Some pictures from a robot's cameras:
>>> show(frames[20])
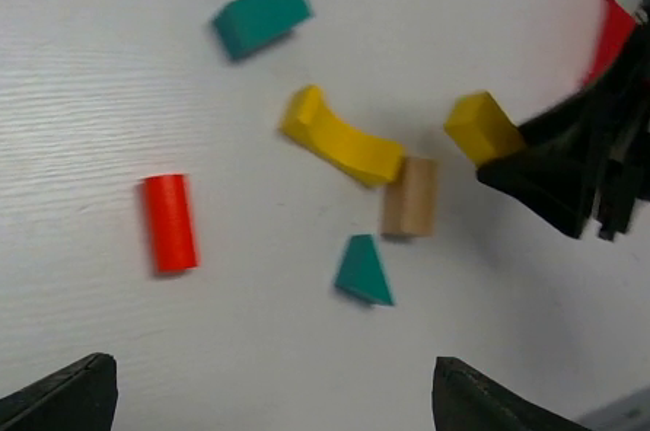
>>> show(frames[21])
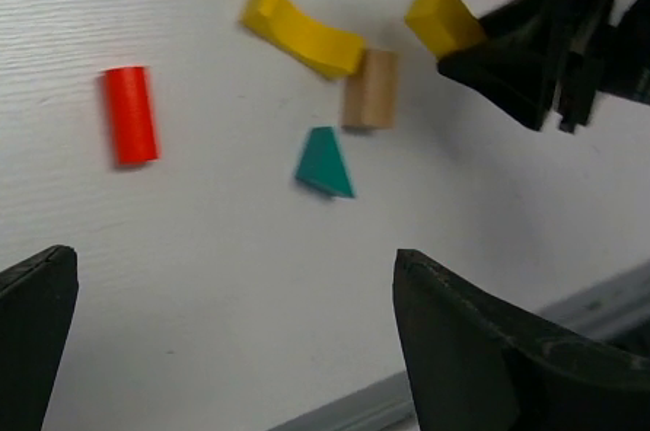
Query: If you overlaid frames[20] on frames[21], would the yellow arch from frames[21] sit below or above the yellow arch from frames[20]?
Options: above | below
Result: above
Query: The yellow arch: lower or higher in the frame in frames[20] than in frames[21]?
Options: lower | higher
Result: lower
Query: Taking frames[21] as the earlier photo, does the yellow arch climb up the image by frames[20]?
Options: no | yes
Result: no
